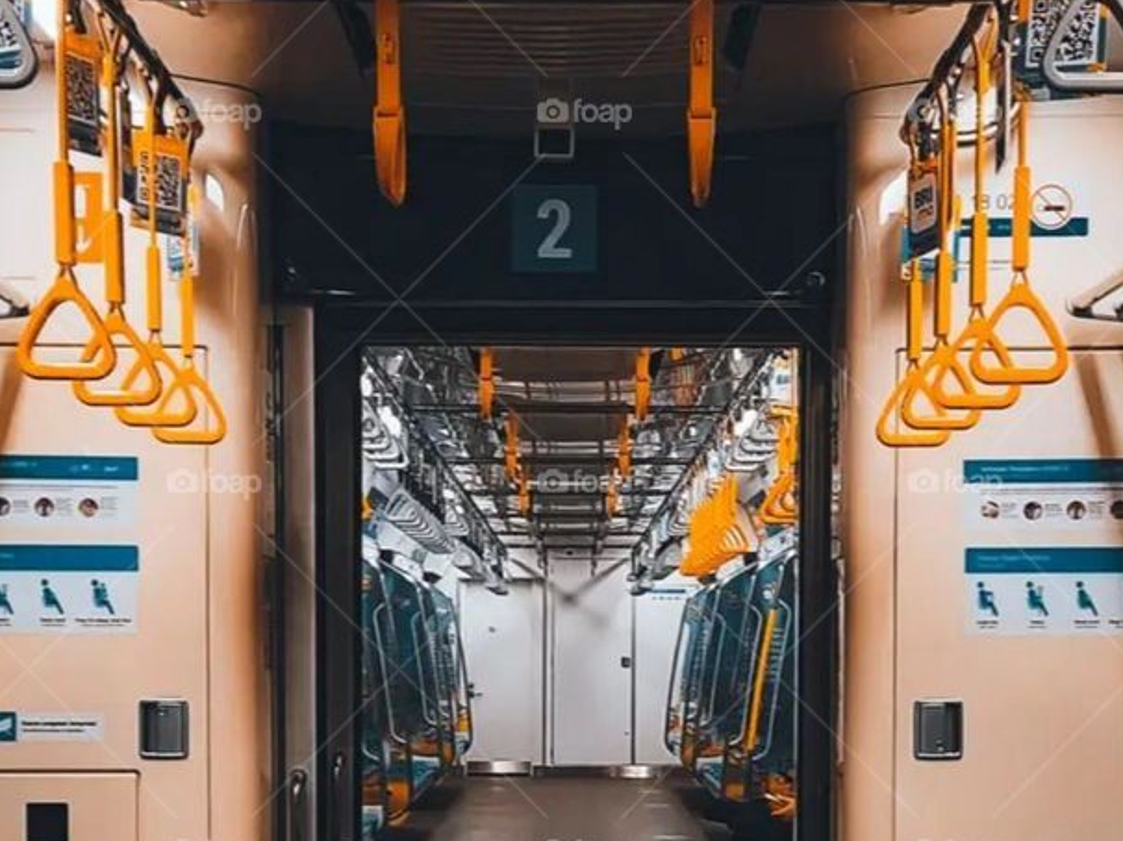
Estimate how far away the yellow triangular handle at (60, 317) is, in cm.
337.9
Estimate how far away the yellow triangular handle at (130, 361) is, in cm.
382.0
